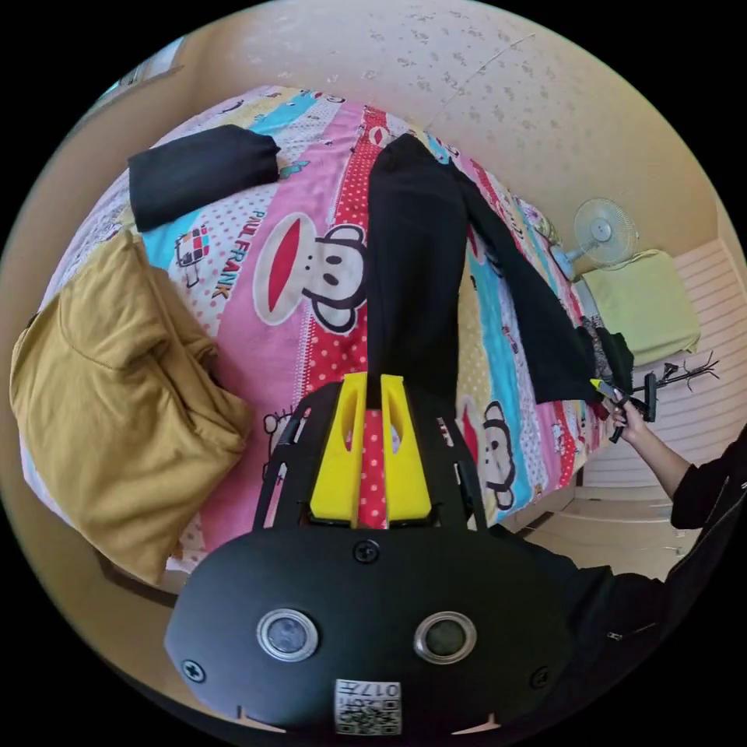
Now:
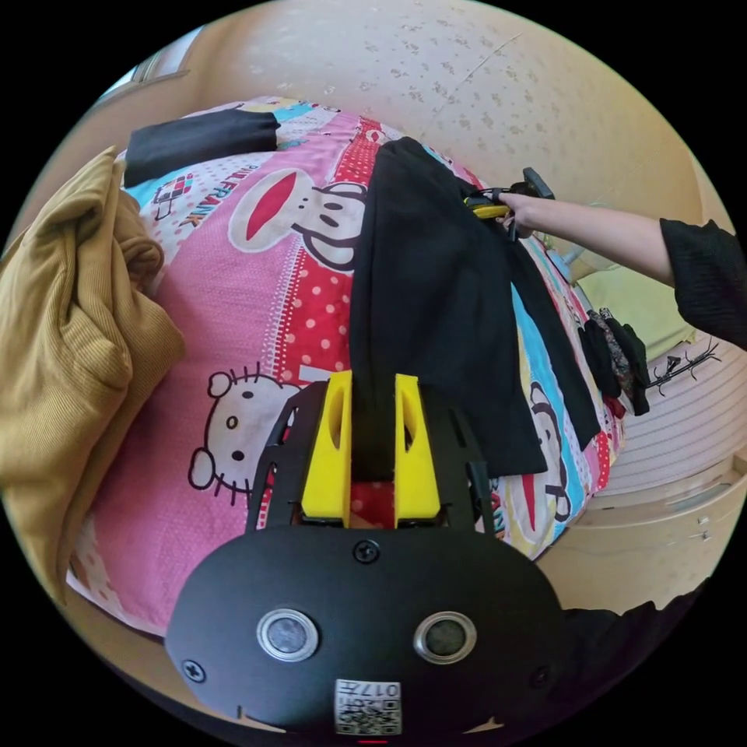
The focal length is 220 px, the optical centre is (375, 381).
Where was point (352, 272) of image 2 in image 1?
[349, 331]
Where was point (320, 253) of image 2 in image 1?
[325, 319]
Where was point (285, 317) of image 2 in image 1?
[305, 374]
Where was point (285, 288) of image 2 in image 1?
[303, 353]
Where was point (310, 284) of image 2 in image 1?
[320, 348]
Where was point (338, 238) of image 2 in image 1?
[339, 298]
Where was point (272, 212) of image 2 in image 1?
[285, 277]
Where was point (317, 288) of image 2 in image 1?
[325, 351]
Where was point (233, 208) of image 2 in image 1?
[252, 275]
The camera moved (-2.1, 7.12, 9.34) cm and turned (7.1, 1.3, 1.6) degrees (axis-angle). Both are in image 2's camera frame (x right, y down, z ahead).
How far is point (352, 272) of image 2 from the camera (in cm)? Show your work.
Same point in image 1: (349, 331)
Lens distortion: too large to triangulate
Depth by eye: about 18.2 cm
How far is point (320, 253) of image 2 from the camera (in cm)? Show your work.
Same point in image 1: (325, 319)
Lens distortion: too large to triangulate
Depth by eye: about 17.4 cm
